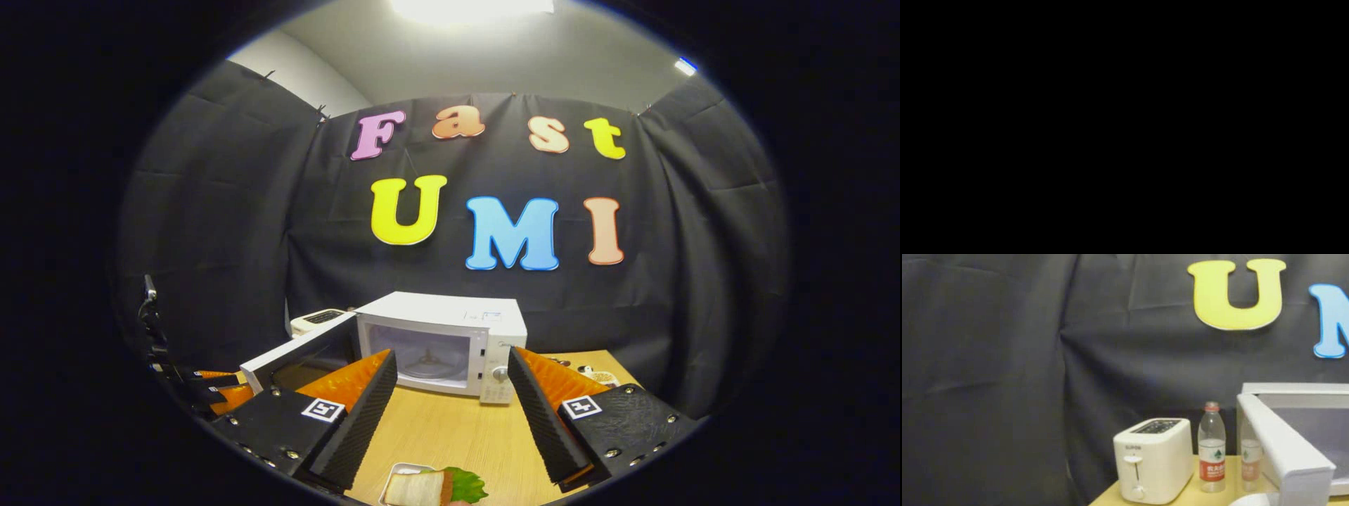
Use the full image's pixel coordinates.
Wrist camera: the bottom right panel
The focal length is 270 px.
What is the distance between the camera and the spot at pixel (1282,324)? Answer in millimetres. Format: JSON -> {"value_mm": 775}
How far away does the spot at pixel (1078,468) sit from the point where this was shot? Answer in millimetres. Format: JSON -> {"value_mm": 1052}
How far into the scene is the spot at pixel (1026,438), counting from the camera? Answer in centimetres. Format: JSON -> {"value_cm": 84.1}
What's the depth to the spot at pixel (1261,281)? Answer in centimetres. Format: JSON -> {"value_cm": 81.2}
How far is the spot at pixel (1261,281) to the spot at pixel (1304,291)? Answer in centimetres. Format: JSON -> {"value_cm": 16.9}
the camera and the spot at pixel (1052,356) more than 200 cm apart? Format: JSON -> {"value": false}
